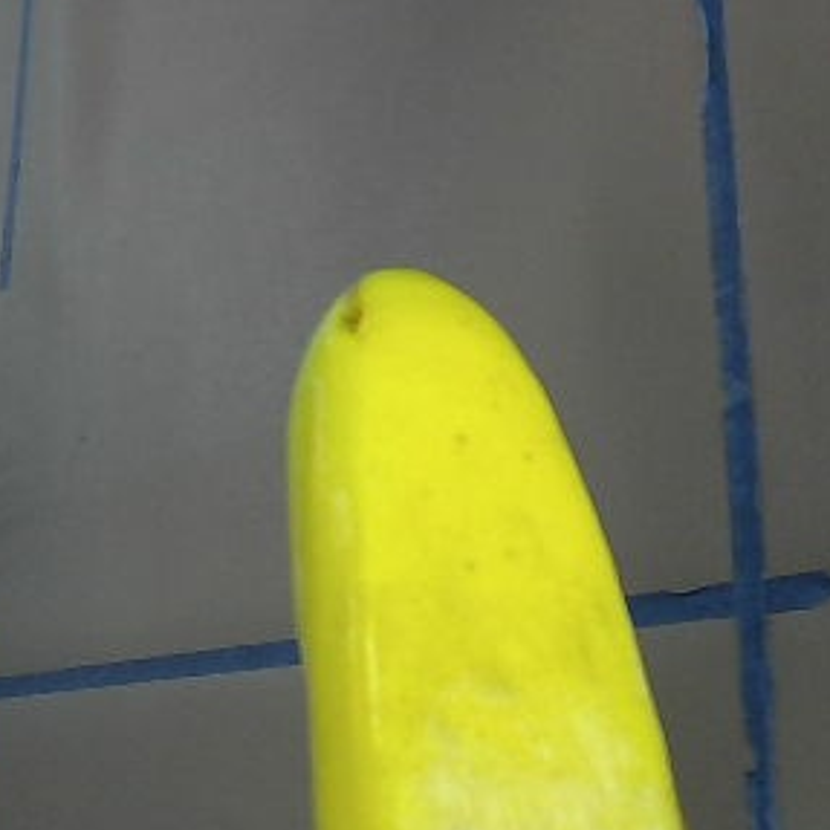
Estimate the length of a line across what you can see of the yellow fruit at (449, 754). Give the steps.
Real size ≈ 3.4 cm
Edges: (314, 764), (660, 740)
Apparent size = sqrt((660 - 314)^2 + (764 - 740)^2) = 347 px
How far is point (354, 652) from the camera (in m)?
0.131
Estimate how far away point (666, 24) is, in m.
0.436
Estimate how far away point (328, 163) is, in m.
0.535
